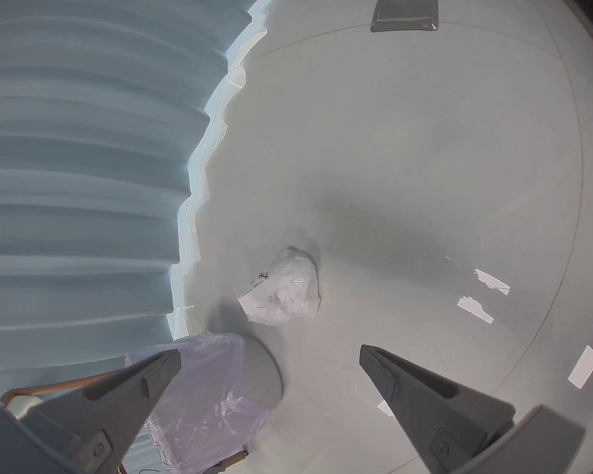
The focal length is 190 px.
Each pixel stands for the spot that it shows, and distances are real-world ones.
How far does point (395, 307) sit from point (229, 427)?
261 millimetres

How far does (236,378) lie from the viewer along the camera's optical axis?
215 mm

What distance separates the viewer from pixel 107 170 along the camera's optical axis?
0.332 m

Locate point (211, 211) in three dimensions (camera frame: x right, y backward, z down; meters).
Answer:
(-0.214, -0.468, -0.069)

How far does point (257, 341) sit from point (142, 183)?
0.491m

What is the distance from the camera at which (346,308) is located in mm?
245

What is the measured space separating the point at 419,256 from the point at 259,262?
265mm

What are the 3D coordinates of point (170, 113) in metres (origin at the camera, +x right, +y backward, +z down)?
(-0.308, -0.392, -0.325)

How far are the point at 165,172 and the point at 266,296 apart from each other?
1.625 ft

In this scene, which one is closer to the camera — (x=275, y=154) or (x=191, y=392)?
(x=191, y=392)

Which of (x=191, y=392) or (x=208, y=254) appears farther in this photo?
(x=208, y=254)

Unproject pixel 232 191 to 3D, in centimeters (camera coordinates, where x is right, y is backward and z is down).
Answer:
(-14.2, -42.0, -10.4)

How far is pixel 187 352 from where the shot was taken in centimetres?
21.5

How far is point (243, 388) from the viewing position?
212mm

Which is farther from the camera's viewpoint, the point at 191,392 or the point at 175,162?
the point at 175,162

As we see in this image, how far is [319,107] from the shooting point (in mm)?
292

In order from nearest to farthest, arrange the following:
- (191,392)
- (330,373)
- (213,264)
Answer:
(191,392), (330,373), (213,264)

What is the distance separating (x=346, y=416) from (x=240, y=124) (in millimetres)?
605

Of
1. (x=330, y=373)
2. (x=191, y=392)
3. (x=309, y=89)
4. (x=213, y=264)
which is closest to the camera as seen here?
(x=191, y=392)

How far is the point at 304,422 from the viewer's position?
261 mm

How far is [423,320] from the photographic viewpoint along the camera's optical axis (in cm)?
18.5

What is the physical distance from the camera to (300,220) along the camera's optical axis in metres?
0.303

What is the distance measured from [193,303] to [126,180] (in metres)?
0.401
